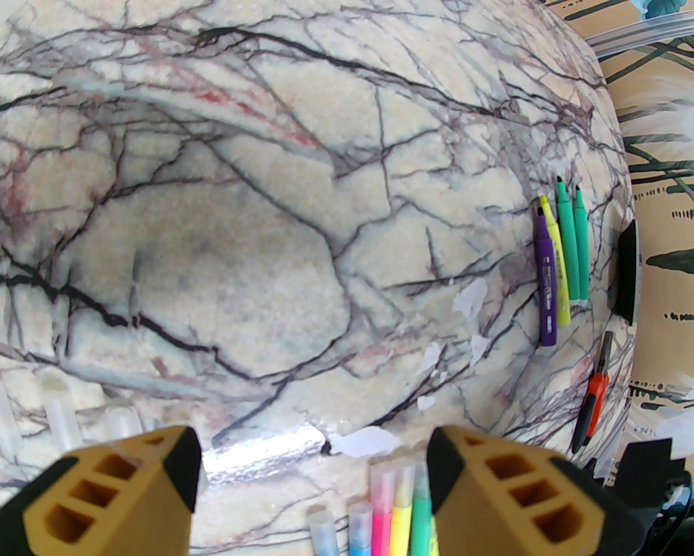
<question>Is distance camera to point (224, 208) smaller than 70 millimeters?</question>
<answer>no</answer>
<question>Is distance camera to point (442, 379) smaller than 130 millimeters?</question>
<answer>no</answer>
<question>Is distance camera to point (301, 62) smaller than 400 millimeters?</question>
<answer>yes</answer>
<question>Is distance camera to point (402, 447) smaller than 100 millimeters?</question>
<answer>no</answer>
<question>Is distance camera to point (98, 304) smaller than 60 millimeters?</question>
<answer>no</answer>
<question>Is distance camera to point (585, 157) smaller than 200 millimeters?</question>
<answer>no</answer>
